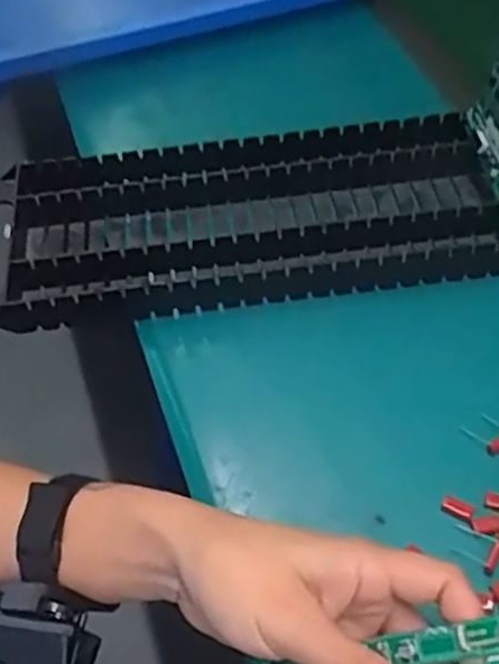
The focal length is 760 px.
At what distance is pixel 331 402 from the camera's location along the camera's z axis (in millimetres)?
464

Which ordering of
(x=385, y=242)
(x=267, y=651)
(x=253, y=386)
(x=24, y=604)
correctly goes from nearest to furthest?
(x=267, y=651), (x=24, y=604), (x=253, y=386), (x=385, y=242)

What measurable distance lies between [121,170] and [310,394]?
22.4cm

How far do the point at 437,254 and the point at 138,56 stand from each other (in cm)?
34.6

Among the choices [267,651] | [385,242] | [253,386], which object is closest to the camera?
[267,651]

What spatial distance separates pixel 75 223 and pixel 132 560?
27.4 centimetres

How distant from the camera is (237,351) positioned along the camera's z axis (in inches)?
19.46

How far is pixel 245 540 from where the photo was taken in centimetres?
34.3

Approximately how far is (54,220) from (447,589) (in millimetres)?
373

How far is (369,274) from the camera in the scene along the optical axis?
0.50 m

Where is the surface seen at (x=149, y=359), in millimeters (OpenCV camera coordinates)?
(-65, 18, 493)

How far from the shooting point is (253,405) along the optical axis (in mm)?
472

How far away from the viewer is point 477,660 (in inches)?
12.50

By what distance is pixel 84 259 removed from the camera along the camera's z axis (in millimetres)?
503

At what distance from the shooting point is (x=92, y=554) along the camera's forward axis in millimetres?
379

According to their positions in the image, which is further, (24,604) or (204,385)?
(204,385)

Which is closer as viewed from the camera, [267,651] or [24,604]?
[267,651]

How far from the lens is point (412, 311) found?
50.4cm

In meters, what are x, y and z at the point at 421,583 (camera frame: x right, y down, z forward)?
(0.075, 0.111, 0.335)

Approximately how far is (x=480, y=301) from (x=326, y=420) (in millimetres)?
136

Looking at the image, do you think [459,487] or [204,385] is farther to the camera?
[204,385]

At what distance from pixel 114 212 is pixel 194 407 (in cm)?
16.8

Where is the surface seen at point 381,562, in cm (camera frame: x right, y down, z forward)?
(5.9, 10.2, 33.9)
